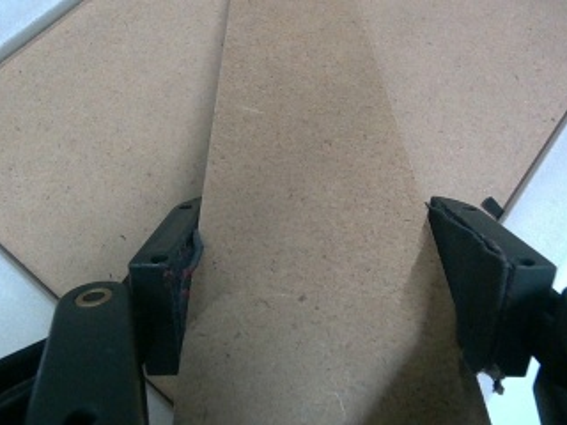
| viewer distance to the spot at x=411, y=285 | 84 millimeters |
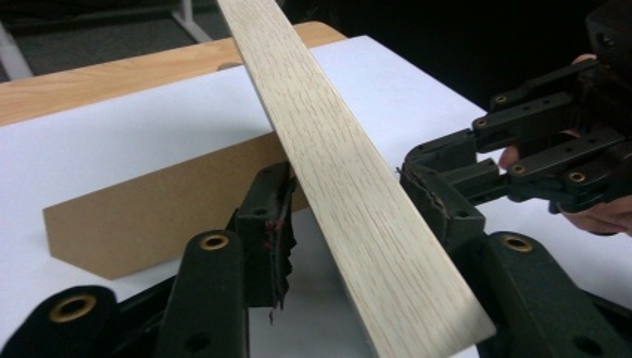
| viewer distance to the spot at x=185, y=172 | 228 millimeters |
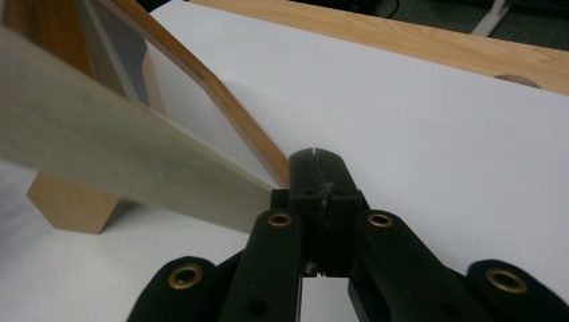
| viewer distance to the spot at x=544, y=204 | 199 millimeters |
